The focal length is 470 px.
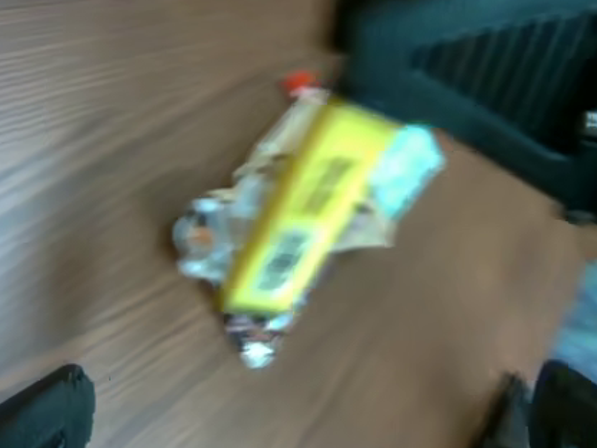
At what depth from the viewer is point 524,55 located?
0.102 m

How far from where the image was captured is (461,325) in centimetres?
58.4

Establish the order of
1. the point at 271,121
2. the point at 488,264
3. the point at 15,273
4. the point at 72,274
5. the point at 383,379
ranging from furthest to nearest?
the point at 488,264 → the point at 383,379 → the point at 271,121 → the point at 72,274 → the point at 15,273

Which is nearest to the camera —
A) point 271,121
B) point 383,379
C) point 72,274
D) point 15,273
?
point 15,273

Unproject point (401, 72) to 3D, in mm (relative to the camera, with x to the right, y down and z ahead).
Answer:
(22, -33, 102)

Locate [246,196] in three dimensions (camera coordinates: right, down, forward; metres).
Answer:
(-0.042, -0.022, 0.371)

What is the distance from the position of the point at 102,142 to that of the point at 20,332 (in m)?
0.135

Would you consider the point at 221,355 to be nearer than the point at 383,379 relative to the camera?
Yes

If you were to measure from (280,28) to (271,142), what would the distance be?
5.76 inches

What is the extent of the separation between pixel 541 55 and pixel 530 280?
718 mm

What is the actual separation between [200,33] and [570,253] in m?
0.786

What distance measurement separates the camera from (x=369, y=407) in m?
0.454

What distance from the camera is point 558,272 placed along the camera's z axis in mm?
817

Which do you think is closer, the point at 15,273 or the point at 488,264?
the point at 15,273

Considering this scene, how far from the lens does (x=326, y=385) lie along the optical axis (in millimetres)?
422

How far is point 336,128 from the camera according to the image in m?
0.113

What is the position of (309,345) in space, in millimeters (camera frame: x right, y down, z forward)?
(9, 108, 416)

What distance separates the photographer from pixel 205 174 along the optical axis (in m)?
0.377

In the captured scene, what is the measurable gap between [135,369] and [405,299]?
308mm

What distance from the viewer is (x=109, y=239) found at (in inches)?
12.46

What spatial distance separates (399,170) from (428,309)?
16.6 centimetres

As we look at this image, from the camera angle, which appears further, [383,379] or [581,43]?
[383,379]

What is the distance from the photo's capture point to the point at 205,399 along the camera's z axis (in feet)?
1.125
